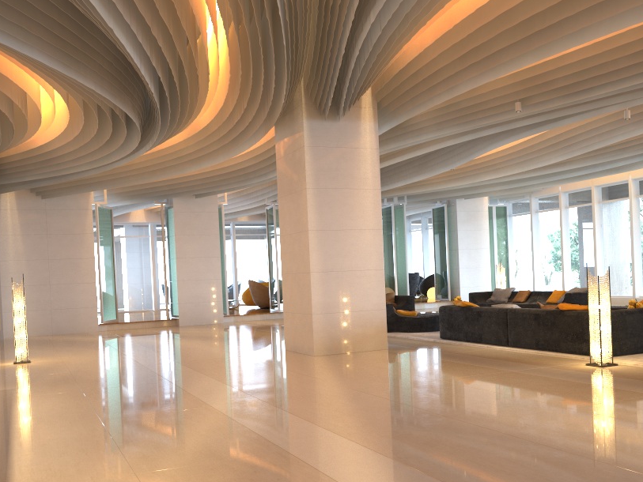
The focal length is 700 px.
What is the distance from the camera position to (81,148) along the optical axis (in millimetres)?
13401

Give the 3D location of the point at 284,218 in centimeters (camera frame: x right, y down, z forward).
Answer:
(-60, -36, 1137)

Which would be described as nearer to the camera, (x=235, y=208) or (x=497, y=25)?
(x=497, y=25)

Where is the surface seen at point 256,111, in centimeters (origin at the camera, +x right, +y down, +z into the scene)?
(-103, -205, 1136)

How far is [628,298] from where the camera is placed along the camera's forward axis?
64.1 ft

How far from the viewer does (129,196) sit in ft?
65.1

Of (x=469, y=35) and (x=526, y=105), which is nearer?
(x=469, y=35)

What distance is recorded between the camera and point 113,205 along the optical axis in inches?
810

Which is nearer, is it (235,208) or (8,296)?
(8,296)

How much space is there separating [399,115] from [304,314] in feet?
11.2

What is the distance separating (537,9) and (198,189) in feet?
41.2

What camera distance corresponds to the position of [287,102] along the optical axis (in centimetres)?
1050

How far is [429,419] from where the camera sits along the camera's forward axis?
5480mm

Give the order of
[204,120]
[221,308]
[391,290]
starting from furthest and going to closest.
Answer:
[391,290] > [221,308] > [204,120]

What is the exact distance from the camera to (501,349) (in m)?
10.1

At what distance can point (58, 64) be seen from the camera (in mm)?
7660

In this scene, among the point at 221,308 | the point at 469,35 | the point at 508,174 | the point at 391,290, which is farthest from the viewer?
the point at 391,290

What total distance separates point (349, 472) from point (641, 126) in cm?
1066

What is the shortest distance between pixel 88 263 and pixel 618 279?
14.8 metres

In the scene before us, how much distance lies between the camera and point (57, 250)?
1832 cm

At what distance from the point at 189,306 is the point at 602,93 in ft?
41.8

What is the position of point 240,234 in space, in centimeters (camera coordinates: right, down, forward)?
(-322, -25, 2791)

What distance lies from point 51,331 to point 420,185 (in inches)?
424
